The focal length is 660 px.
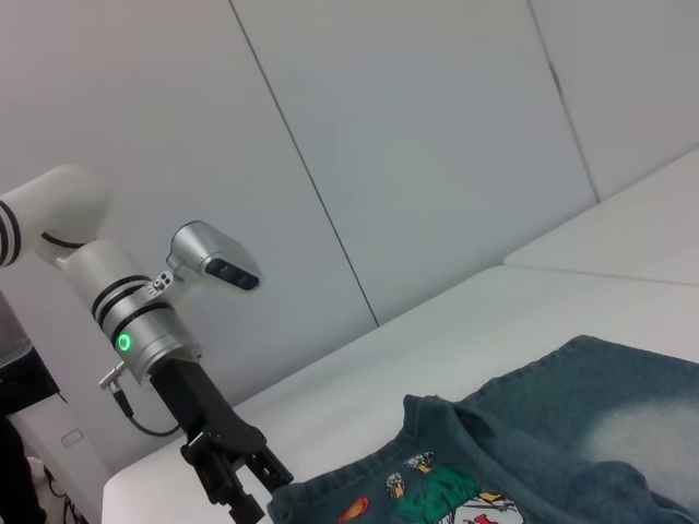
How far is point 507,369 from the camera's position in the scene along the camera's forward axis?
62.3 cm

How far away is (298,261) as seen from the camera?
0.883 m

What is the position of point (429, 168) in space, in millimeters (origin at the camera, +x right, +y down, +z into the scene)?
(103, -132, 917)

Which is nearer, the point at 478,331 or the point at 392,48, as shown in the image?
the point at 478,331

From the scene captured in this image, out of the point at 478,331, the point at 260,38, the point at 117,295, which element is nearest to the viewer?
the point at 117,295

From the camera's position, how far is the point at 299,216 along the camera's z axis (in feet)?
2.872

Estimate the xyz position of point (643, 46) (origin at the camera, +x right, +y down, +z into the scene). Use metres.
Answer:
(0.425, -0.321, 0.986)

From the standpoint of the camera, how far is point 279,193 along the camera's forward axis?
2.834ft

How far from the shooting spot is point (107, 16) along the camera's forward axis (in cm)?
77.9

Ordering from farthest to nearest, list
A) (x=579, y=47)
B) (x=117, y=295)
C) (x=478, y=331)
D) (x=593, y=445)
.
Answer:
(x=579, y=47) → (x=478, y=331) → (x=117, y=295) → (x=593, y=445)

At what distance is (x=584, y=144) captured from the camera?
98.0 centimetres

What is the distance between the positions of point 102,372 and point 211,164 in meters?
0.291

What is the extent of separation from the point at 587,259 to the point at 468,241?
0.191 meters

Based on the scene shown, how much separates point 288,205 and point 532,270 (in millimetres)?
325

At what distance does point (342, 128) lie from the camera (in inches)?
34.49

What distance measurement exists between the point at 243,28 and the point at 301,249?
286mm

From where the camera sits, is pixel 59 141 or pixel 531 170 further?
pixel 531 170

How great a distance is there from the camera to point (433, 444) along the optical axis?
0.533 metres

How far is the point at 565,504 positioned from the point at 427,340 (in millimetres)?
397

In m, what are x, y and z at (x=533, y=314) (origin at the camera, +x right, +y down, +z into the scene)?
(0.191, 0.055, 0.714)

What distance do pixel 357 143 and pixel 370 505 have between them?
0.513m

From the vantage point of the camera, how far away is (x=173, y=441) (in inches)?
33.17

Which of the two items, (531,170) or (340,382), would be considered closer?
(340,382)
